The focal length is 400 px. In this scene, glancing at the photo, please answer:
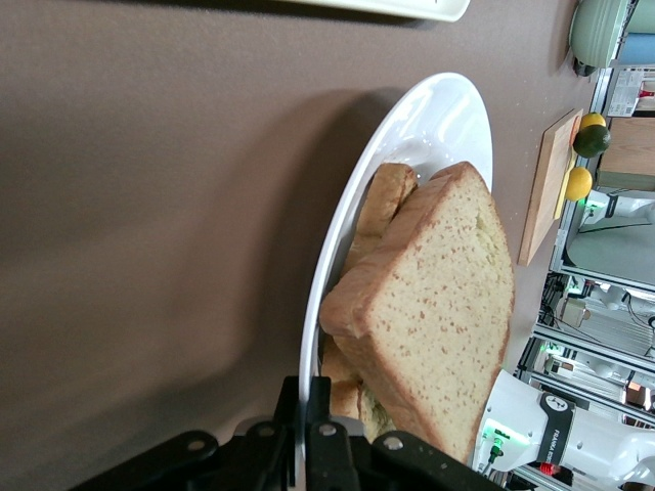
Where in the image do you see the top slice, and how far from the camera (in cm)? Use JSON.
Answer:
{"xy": [440, 308], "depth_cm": 17.5}

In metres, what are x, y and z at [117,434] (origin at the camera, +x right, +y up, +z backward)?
(-0.063, -0.054, -0.116)

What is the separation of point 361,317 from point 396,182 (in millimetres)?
73

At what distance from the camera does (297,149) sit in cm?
15.2

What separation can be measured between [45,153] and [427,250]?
0.444 ft

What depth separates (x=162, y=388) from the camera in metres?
0.13

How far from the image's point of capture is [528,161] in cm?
55.5

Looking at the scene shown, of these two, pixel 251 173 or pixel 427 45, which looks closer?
pixel 251 173

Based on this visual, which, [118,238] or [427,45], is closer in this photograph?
[118,238]

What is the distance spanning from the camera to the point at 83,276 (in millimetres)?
98

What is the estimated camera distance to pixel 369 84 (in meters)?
0.18

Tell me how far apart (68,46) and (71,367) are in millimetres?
76

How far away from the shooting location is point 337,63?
0.524 feet

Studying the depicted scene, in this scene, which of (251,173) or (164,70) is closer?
(164,70)

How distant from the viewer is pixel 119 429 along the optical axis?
116mm

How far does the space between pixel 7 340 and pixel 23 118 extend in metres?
0.05

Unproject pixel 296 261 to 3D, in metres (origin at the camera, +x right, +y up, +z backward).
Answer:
(-0.015, -0.005, -0.167)

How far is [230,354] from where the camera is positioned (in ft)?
0.48
